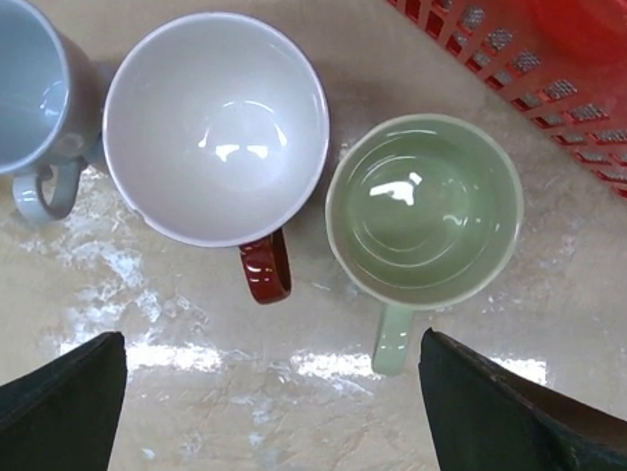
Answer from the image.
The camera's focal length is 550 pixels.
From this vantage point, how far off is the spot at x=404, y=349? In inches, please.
10.6in
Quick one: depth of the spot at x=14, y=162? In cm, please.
25.7cm
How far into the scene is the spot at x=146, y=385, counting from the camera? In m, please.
0.357m
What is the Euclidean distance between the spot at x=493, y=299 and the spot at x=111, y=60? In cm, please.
28.2cm
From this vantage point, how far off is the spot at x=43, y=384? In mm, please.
99mm
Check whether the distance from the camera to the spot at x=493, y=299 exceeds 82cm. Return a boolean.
false
